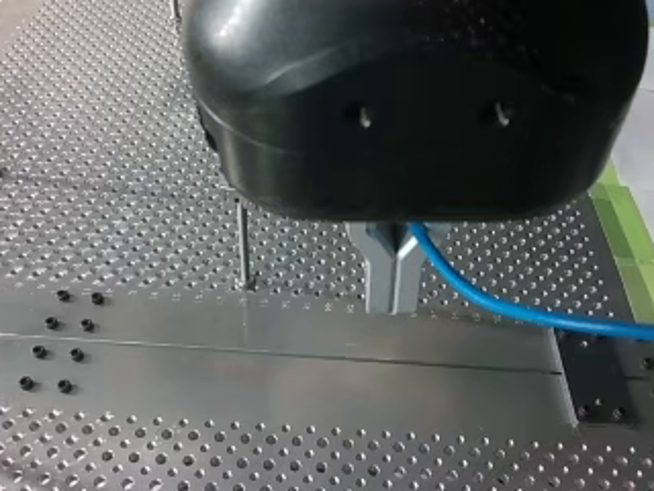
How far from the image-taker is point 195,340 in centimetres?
54.2

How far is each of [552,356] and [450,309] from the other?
0.100m

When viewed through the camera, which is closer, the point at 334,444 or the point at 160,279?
the point at 334,444

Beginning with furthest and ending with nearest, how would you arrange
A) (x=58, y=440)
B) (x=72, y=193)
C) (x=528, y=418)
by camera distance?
(x=72, y=193) > (x=528, y=418) > (x=58, y=440)

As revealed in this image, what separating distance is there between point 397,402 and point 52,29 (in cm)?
71.0

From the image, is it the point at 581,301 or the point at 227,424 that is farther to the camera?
the point at 581,301

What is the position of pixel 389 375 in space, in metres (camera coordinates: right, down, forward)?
(0.054, 0.112, 0.530)

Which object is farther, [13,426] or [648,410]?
[648,410]

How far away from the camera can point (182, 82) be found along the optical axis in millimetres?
812

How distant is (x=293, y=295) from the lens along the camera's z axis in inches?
23.00

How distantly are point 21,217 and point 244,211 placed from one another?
25.1 cm

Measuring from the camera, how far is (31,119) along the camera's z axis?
2.417ft

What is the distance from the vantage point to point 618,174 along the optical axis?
29.30 inches

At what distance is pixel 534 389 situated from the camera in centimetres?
53.0

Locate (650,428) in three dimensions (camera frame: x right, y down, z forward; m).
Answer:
(0.270, 0.152, 0.511)

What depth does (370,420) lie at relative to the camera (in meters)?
0.500

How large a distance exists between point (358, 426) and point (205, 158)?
1.198ft

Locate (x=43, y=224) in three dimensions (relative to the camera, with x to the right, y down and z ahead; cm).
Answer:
(-28.0, -2.1, 62.7)

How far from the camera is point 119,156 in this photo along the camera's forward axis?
704mm

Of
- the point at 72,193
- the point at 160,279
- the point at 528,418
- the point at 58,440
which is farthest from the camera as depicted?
the point at 72,193

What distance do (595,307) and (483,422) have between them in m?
0.182

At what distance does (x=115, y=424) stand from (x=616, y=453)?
398 mm

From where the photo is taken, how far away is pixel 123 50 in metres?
0.854
